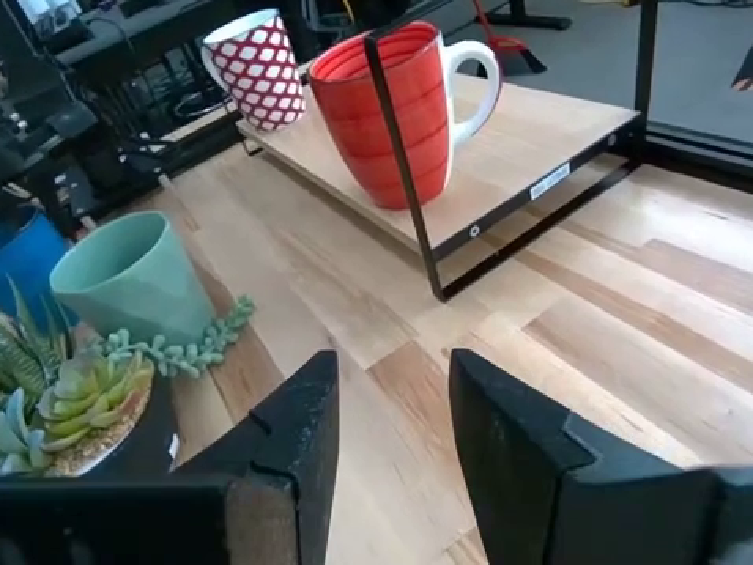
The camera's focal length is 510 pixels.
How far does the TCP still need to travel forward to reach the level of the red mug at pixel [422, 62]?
approx. 22.7 centimetres
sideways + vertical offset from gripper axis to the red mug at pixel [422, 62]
right: 3.1 centimetres; up: 7.3 centimetres
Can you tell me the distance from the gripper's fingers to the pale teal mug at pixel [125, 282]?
approx. 26.2 centimetres
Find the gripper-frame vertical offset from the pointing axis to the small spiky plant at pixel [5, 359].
down: 7.9 centimetres
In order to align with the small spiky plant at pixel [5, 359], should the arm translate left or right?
left
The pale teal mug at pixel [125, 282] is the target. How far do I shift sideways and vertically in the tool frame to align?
left: 15.3 centimetres; down: 5.6 centimetres
